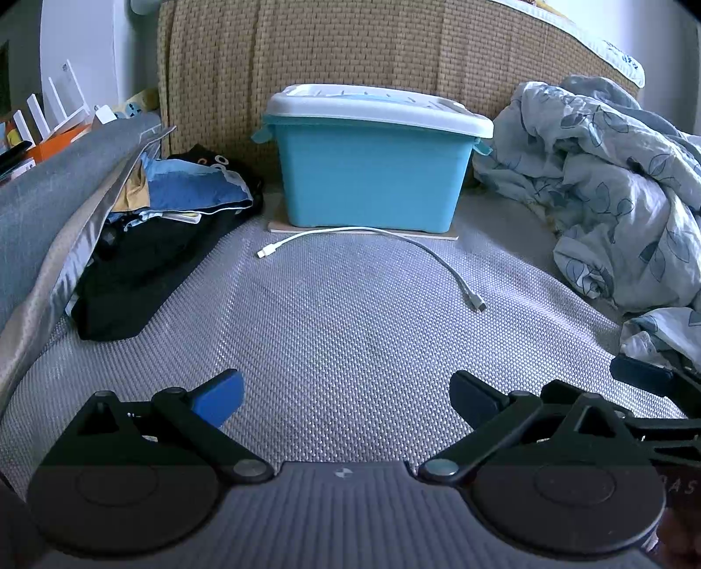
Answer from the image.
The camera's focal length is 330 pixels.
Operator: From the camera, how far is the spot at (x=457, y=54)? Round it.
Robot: 19 inches.
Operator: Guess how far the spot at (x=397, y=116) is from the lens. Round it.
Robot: 12 inches.
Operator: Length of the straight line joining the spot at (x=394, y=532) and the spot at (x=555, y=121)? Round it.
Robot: 19 inches.
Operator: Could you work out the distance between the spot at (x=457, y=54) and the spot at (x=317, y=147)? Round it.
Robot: 16 inches.
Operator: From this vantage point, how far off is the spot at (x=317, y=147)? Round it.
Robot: 13 inches.
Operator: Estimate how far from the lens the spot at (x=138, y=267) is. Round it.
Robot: 12 inches.
